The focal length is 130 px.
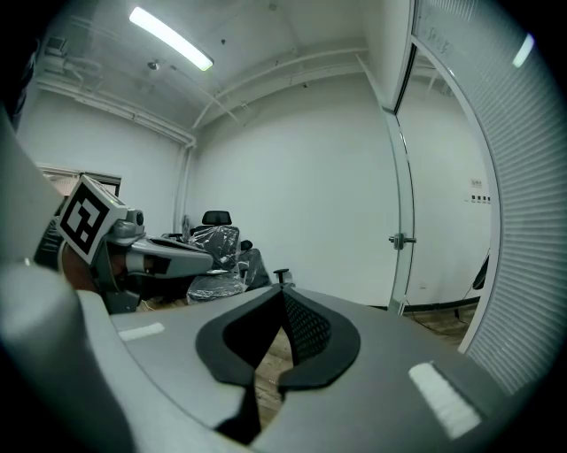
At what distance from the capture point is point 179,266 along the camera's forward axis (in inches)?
4.40

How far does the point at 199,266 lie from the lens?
0.132 metres

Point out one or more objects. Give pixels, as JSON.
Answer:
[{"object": "white wall", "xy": [293, 178]}, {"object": "small metal fitting", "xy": [400, 241]}, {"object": "glass door", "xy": [402, 204]}]

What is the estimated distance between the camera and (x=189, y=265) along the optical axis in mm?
120
